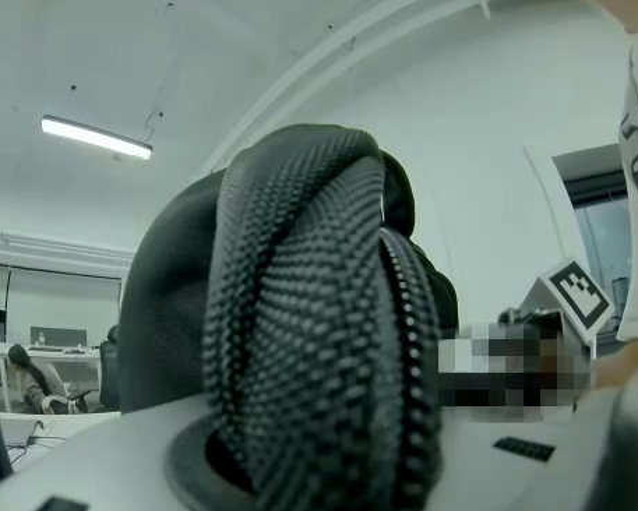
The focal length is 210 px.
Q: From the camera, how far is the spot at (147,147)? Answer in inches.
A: 60.7 inches.
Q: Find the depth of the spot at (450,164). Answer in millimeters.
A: 969 millimeters.
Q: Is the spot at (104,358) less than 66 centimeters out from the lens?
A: No.
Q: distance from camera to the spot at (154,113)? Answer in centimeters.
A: 167.7 centimeters.
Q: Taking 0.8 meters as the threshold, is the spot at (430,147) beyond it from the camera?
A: Yes.
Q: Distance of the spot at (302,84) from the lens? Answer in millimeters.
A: 1395 millimeters.
